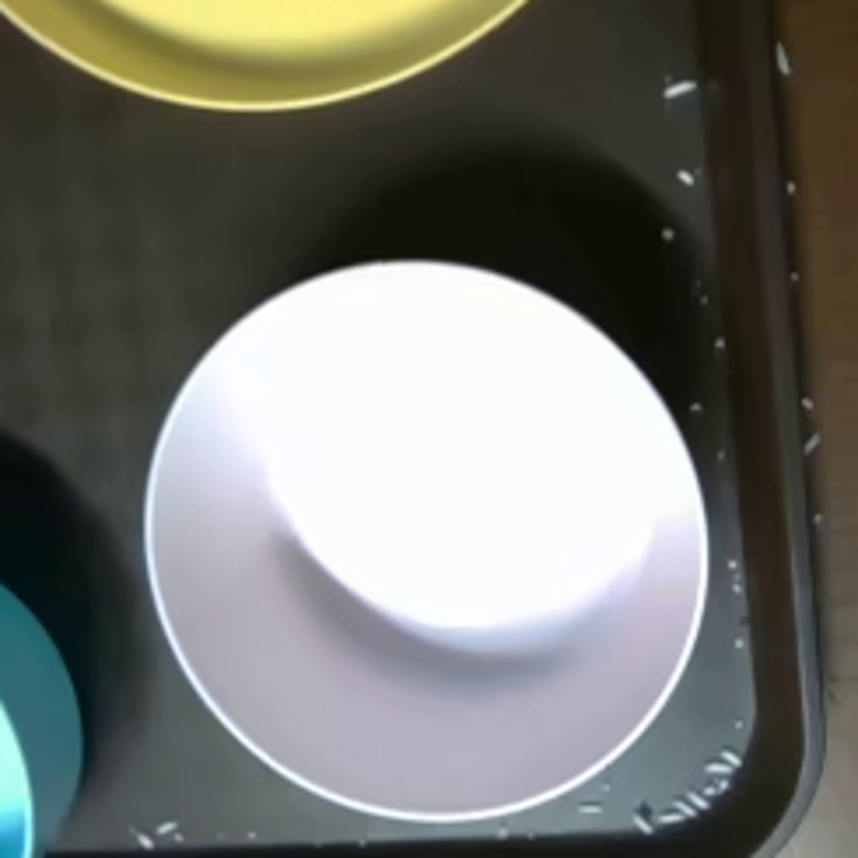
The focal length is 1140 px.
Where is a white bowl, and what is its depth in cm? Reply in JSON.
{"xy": [429, 502], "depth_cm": 27.8}
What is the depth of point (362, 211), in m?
0.270
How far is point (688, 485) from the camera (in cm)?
22.3
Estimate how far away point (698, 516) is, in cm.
22.3
